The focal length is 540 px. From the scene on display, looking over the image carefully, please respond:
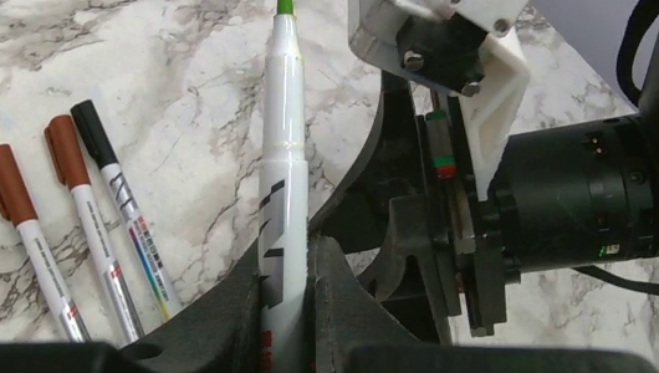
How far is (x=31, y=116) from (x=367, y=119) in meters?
0.225

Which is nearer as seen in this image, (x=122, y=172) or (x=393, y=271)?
(x=393, y=271)

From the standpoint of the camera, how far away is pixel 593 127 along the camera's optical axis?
204 mm

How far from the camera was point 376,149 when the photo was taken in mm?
235

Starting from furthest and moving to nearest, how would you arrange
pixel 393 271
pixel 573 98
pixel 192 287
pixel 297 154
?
pixel 573 98, pixel 192 287, pixel 393 271, pixel 297 154

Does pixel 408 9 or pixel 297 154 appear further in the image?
pixel 408 9

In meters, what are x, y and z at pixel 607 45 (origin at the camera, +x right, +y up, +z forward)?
(0.341, 0.173, 0.662)

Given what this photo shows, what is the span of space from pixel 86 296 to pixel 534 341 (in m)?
0.296

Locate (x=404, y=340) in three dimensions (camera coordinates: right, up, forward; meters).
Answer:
(0.011, -0.023, 0.081)

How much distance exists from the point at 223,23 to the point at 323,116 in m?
0.097

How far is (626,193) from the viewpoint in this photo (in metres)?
0.190

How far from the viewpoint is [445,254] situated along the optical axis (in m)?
0.172

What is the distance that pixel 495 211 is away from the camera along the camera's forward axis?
17.9 centimetres

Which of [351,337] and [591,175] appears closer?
[351,337]

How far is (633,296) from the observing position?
0.465 m

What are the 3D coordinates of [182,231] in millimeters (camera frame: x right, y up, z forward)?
(-80, -25, 292)

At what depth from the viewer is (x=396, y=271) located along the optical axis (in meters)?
0.186

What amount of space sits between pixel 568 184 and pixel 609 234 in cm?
2.3

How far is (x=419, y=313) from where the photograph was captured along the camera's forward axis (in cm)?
20.8

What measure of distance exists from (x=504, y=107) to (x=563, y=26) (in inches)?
23.49

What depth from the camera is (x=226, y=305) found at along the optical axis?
0.095m

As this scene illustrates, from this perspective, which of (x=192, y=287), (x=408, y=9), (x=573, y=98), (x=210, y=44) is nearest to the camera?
(x=408, y=9)

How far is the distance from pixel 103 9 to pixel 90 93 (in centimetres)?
6.7
